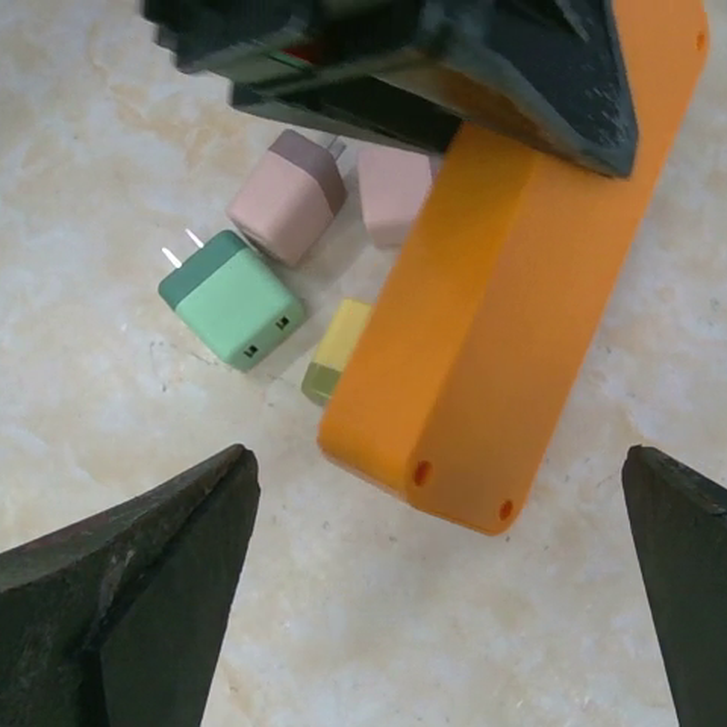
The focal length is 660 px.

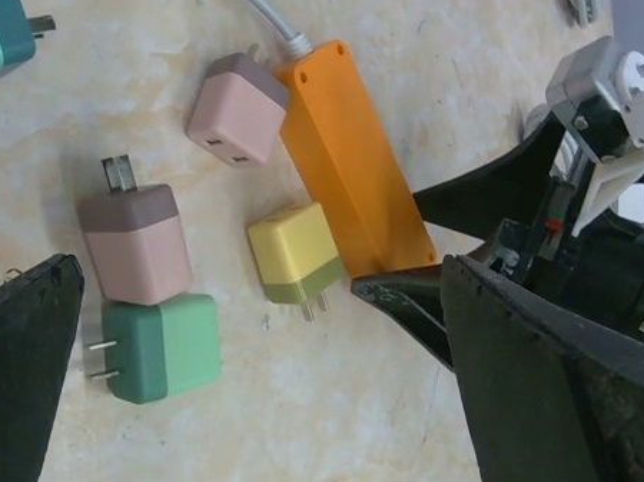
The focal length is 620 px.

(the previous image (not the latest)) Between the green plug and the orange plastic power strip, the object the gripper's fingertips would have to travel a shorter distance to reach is the orange plastic power strip.
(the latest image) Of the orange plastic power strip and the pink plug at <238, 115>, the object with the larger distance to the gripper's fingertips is the orange plastic power strip.
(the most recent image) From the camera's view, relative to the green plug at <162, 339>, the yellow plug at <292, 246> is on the right.
